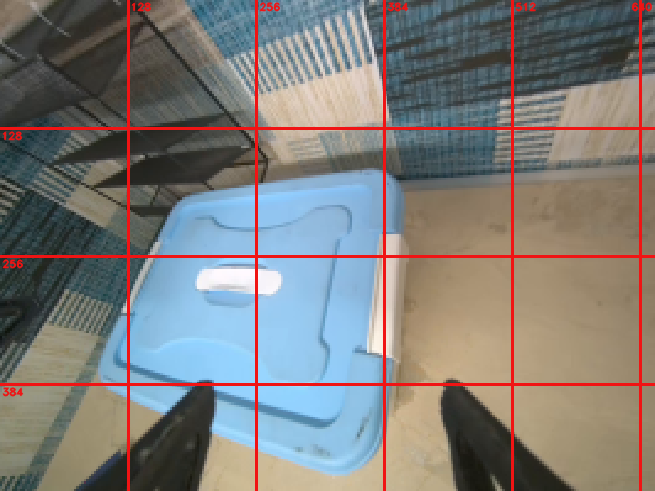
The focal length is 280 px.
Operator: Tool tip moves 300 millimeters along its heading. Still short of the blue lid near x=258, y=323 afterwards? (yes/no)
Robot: no
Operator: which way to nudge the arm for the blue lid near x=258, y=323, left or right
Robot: left
